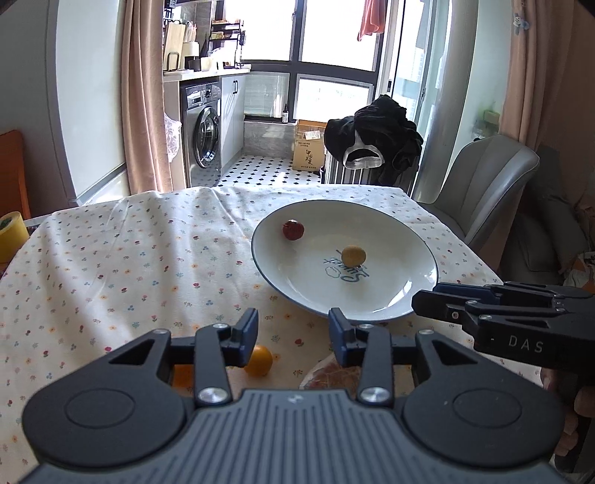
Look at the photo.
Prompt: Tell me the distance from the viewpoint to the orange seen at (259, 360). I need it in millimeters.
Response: 199mm

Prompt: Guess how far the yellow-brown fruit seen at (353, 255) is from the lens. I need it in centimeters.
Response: 31cm

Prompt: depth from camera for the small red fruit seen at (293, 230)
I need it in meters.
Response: 0.32m

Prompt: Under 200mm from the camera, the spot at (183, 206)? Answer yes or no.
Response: no

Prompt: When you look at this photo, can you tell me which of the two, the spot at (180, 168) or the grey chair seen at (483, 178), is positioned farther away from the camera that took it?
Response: the spot at (180, 168)

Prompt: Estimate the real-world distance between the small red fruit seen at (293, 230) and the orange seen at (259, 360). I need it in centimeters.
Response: 17cm

